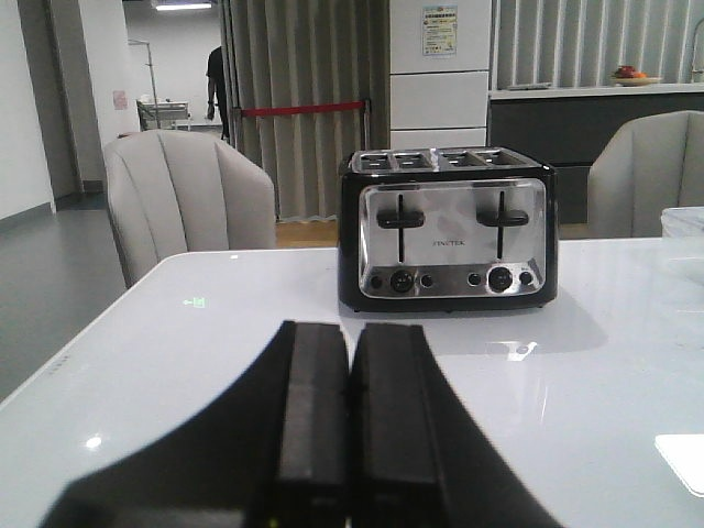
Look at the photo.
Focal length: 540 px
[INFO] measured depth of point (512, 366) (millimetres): 531
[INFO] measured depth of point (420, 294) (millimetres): 635
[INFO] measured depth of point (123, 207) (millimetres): 1360
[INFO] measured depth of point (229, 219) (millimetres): 1625
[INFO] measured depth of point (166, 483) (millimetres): 63
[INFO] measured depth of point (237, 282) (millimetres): 793
